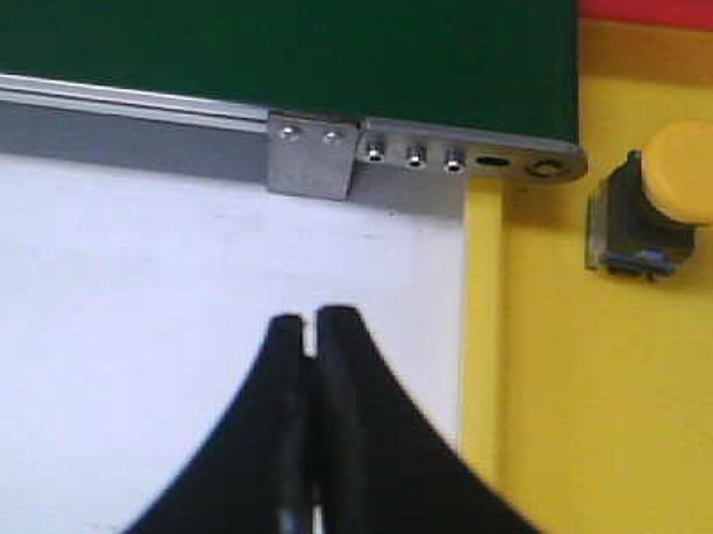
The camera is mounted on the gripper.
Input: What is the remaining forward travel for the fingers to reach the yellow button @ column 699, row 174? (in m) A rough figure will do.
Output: 0.18 m or so.
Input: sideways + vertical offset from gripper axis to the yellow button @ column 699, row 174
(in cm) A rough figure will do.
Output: Go 13 cm right and 4 cm down.
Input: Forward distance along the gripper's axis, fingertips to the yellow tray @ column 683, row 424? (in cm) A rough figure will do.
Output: The yellow tray @ column 683, row 424 is 18 cm ahead.
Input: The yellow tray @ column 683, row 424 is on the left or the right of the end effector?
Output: Easy: right.
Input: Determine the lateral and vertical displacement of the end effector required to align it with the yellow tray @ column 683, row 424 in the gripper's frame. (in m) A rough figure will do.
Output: Go 0.14 m right and 0.15 m down.
